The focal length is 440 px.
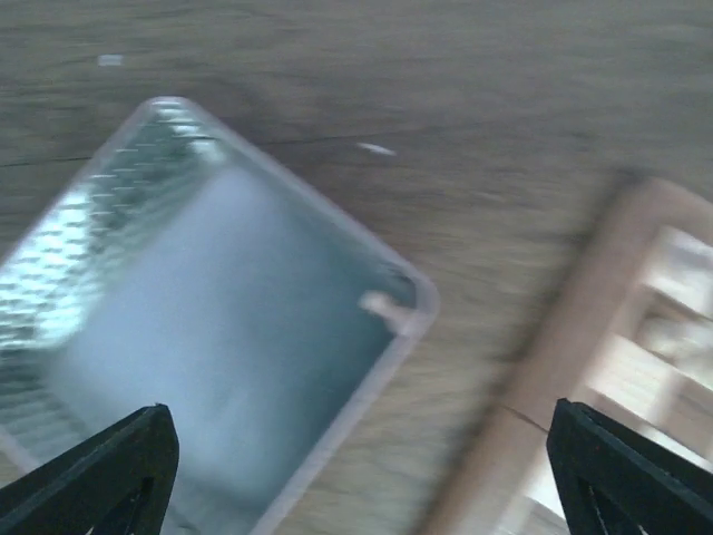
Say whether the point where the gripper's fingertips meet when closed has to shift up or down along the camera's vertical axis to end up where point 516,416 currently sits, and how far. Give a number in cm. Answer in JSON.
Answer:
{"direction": "down", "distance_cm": 3.5}

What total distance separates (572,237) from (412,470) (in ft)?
0.510

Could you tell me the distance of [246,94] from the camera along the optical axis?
0.271m

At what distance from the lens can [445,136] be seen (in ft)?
0.852

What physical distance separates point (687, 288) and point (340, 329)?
0.579 feet

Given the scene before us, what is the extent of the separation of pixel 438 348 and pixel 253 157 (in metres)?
0.153

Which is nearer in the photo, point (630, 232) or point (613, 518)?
point (613, 518)

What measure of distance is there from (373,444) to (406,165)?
15.8cm

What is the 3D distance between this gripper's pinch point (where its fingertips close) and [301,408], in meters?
0.149

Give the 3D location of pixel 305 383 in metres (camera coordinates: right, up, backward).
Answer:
(-0.030, -0.061, -0.237)

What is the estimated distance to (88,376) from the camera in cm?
24.3

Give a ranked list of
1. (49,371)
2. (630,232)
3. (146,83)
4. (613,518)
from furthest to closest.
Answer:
(146,83) > (49,371) > (630,232) > (613,518)

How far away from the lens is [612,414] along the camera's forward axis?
205mm

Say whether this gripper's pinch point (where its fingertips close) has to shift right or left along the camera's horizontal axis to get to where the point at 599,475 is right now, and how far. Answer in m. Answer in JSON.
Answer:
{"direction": "right", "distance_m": 0.041}

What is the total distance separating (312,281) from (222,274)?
52 mm

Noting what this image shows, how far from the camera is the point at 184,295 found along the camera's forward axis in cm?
24.9

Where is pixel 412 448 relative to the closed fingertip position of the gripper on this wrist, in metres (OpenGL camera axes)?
(0.027, -0.059, -0.136)

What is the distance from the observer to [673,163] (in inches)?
9.85

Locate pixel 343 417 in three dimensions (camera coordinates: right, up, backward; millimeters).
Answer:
(-9, -78, -233)

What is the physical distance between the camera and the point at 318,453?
23.1cm

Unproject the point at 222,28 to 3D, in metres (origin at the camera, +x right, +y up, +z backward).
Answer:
(-0.090, 0.157, -0.280)

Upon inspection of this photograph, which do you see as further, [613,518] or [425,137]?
[425,137]

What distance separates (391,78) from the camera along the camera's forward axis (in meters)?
0.268

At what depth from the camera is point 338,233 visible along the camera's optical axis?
0.252 metres

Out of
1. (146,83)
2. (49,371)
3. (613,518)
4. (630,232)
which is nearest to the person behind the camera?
(613,518)

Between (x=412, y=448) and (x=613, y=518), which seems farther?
(x=412, y=448)

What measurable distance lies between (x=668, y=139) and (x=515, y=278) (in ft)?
0.408
